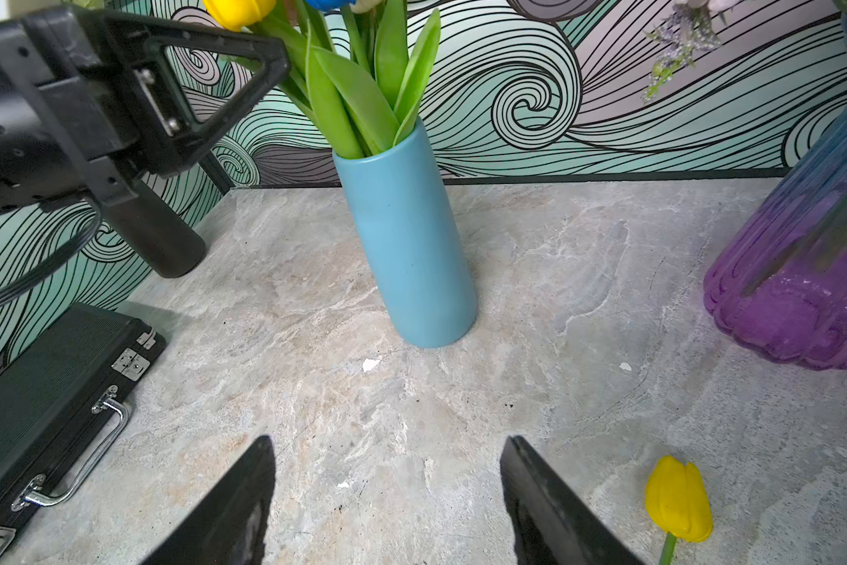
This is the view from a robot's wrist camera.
In an unmirrored copy of the camera image, which side of the blue vase @ (396, 194) would the purple vase @ (750, 277) appear on: left or right?
Answer: Right
In the camera image, the purple vase @ (750, 277) is present on which side of the blue vase @ (396, 194): left or right?
Answer: Right
